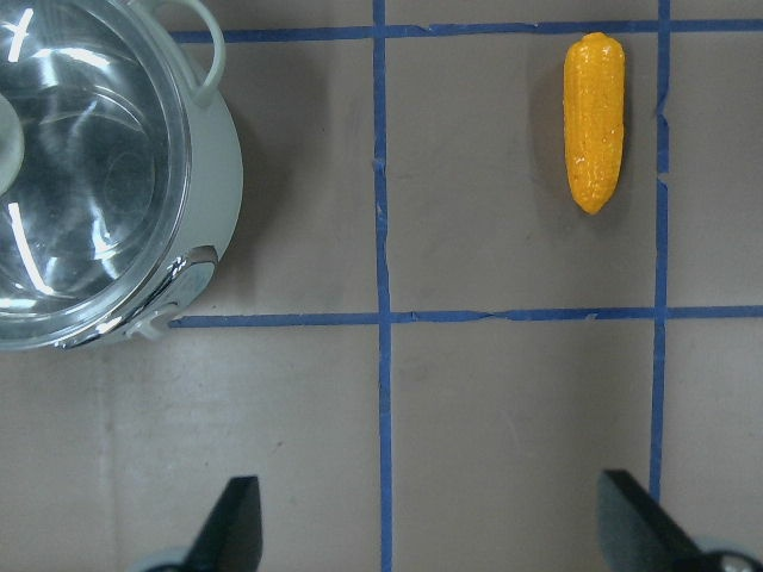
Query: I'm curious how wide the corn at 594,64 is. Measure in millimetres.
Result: 43 millimetres.
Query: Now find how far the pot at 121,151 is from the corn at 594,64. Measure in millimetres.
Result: 359 millimetres.
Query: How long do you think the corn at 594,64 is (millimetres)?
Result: 137 millimetres.
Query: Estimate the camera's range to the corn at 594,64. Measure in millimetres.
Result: 418 millimetres.
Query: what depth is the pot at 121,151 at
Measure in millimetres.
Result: 408 millimetres.
